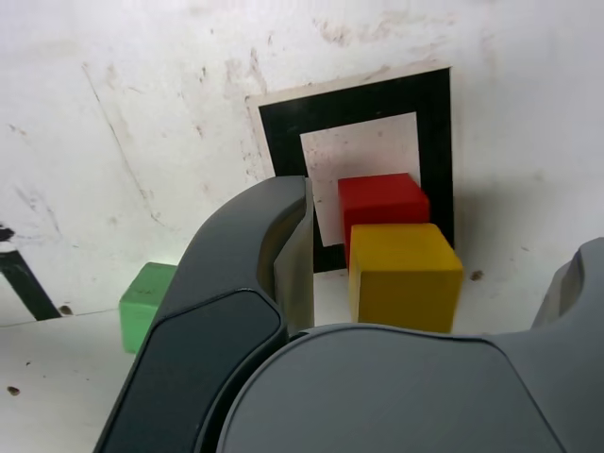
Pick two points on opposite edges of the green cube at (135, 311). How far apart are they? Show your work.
Physical size ~ 4.9 cm
Edge pixels: (121, 341), (158, 263)
Size in pixels = sqrt((158 - 121)**2 + (341 - 263)**2) = 86 px
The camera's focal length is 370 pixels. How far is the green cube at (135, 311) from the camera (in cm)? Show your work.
Distance from the camera = focal length * physical size / size in pixels = 370 * 4.9 / 86 = 21.1 cm
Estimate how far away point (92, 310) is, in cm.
25.3
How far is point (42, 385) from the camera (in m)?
0.29
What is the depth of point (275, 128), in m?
0.19
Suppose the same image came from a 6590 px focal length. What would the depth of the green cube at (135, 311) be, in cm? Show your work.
Distance from the camera = focal length * physical size / size in pixels = 6590 * 4.9 / 86 = 375.5 cm
